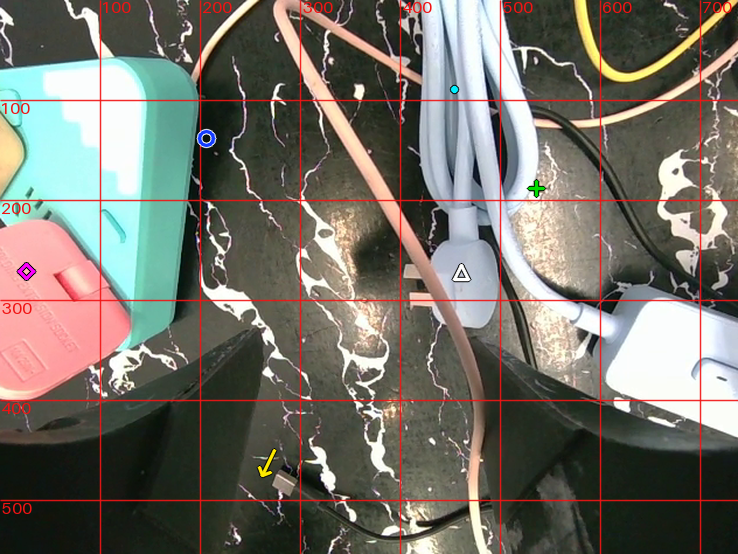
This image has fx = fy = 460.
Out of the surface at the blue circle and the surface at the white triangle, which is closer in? the surface at the white triangle
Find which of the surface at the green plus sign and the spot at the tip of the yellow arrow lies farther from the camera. the spot at the tip of the yellow arrow
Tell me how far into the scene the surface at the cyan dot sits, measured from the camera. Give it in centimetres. 17.5 centimetres
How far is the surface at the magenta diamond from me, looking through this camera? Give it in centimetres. 18.2 centimetres
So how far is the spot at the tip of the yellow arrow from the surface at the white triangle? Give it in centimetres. 17.5 centimetres
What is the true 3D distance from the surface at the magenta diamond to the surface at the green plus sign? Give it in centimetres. 21.6 centimetres
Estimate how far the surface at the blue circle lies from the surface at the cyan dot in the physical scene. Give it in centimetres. 12.1 centimetres
